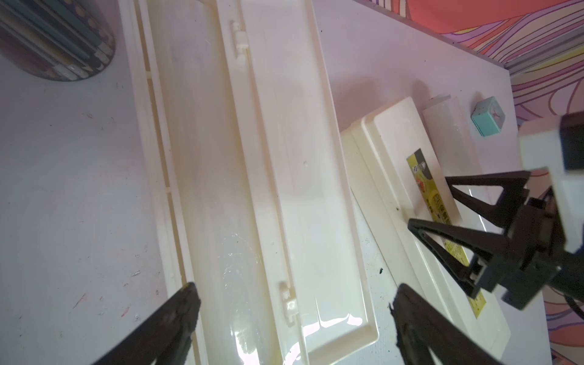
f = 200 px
The gap between the jaw tips and the yellow label at (416,161) is about 22 centimetres.
